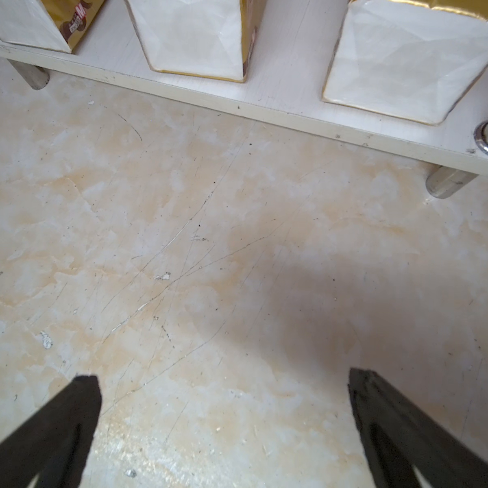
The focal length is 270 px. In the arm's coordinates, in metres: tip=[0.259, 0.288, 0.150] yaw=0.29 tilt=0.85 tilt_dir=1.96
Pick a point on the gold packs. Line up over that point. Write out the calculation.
Gold packs: pixel (417, 55)
Where the gripper would land: (240, 375)
Gap right in the picture: about 0.112 m
Gap up in the picture: about 0.168 m
Picture right, in the arm's axes = (cos(yaw), sin(yaw)) = (cos(0.29), sin(0.29)) = (0.958, 0.286)
Picture up, in the arm's axes = (-sin(yaw), cos(yaw)) = (-0.286, 0.958)
Move = gap right * picture right + gap up * picture up = 0.112 * (0.958, 0.286) + 0.168 * (-0.286, 0.958) = (0.059, 0.193) m
New position = tip + move = (0.259, 0.288) + (0.059, 0.193) = (0.318, 0.481) m
Length of the move = sqrt(0.059^2 + 0.193^2) = 0.202 m
Lined up already (within 0.02 m)? 0.202 >= 0.02, so no
